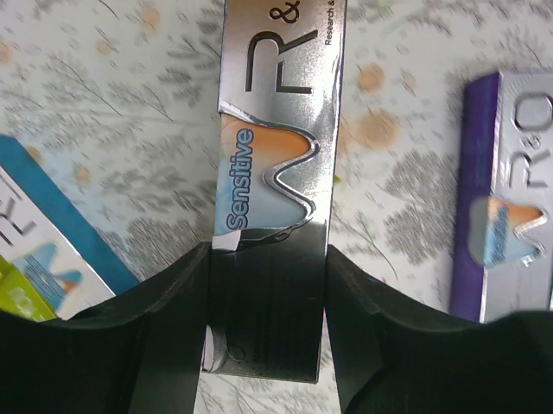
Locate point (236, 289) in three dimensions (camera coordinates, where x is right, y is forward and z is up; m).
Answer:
(-0.013, 0.133, -0.031)

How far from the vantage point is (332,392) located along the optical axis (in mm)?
291

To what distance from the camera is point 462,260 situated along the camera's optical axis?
25.8 centimetres

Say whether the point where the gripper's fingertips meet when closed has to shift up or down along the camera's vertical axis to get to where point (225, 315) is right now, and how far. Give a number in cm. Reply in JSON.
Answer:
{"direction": "down", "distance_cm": 2.3}

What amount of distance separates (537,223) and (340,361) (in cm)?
20.3

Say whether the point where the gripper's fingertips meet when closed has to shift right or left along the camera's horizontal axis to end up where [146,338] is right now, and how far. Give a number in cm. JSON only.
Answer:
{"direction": "left", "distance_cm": 2.5}

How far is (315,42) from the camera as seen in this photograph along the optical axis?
5.14 inches

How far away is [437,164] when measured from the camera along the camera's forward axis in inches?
10.29

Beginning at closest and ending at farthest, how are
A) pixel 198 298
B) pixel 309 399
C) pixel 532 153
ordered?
pixel 198 298 < pixel 532 153 < pixel 309 399

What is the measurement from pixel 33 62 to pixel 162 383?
27.9 centimetres

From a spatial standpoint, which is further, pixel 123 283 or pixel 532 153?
pixel 123 283

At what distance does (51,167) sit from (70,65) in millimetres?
80

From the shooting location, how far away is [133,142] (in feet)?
0.862

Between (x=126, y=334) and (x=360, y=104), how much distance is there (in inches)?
9.41

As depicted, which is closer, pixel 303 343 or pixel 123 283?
pixel 303 343

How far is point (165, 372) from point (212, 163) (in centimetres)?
19.6

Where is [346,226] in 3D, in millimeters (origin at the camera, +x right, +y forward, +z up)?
(61, 270, -13)

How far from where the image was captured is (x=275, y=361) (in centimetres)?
13.2

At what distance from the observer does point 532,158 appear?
221 millimetres

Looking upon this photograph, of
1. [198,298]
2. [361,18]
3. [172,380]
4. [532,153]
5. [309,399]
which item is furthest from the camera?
[309,399]

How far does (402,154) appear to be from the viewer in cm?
26.1

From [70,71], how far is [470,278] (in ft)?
1.113

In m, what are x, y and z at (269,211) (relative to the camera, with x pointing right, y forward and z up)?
(0.000, 0.132, -0.001)

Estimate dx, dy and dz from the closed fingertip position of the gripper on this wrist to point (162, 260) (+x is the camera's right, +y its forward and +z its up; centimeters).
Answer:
(-8.6, 12.7, -2.4)

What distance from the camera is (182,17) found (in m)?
0.249

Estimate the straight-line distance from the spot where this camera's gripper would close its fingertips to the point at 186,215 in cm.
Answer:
13.8

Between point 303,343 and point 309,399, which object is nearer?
point 303,343
